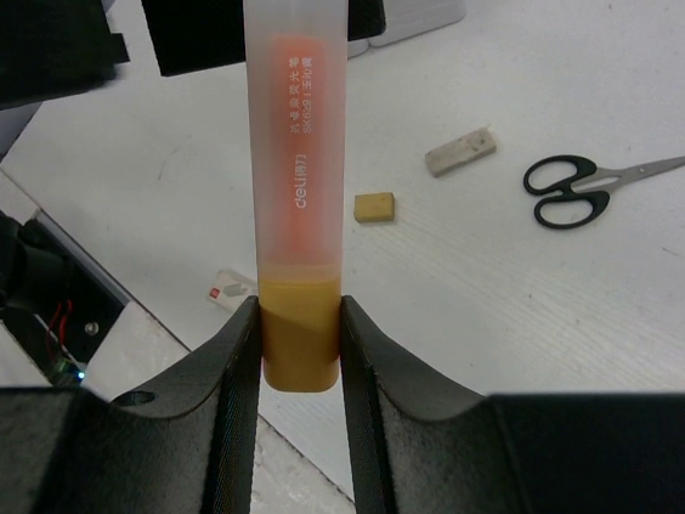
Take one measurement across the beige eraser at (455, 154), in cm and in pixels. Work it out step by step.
Actual size ≈ 5.6 cm
Edges: (427, 167), (493, 137)
Apparent size = √((493 - 427)² + (167 - 137)²) = 72 px
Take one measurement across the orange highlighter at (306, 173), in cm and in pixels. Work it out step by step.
Actual size ≈ 2.2 cm
Edges: (253, 173), (343, 173)
Apparent size = 343 - 253 = 90 px
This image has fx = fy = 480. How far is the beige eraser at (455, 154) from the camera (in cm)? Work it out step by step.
Depth = focal length · actual size / apparent size = 480 · 5.6 / 72 = 37.3 cm
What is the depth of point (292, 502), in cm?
36.2
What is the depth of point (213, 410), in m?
0.068
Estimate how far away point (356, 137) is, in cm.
44.3
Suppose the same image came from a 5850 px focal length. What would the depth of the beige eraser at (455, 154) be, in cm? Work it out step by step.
Depth = focal length · actual size / apparent size = 5850 · 5.6 / 72 = 455.0 cm
